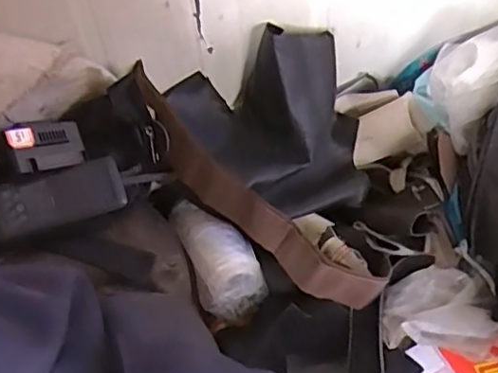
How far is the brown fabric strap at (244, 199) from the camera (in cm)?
66.5
